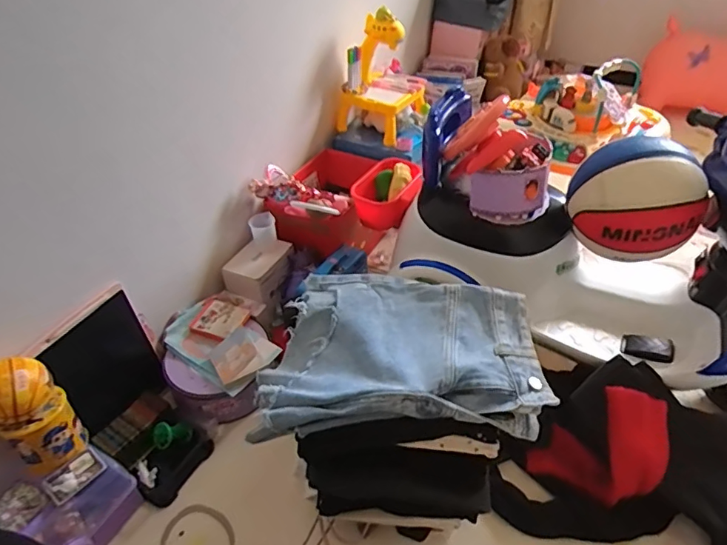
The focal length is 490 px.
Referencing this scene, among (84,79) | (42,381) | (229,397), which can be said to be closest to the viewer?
(84,79)

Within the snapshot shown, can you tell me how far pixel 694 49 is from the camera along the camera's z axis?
5.321 ft

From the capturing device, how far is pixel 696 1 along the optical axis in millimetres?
1924

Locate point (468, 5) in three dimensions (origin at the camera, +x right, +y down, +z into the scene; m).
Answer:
(0.332, -0.846, 1.554)

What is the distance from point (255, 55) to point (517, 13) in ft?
4.122

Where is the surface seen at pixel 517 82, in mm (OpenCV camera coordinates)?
(531, -656, 1694)

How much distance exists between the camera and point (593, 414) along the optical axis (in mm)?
842

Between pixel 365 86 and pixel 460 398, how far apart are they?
3.081ft

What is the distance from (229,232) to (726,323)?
3.063 ft

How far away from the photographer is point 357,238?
1201 mm

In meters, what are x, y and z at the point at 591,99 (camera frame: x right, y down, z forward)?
(0.526, -0.398, 1.130)

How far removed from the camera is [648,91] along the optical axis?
1.718m

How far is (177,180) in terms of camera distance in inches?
34.63

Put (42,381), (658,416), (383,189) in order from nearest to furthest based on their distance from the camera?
1. (42,381)
2. (658,416)
3. (383,189)

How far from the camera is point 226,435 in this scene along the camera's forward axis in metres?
0.927

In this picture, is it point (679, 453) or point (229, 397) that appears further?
point (229, 397)

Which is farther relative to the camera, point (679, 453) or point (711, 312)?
point (711, 312)

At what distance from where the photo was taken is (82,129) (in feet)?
2.024

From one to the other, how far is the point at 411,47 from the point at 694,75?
0.940m

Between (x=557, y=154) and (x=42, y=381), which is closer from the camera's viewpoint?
(x=42, y=381)

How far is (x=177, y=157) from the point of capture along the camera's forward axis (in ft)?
2.808

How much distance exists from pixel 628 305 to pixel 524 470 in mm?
355

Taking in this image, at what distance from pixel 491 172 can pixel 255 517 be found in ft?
2.249
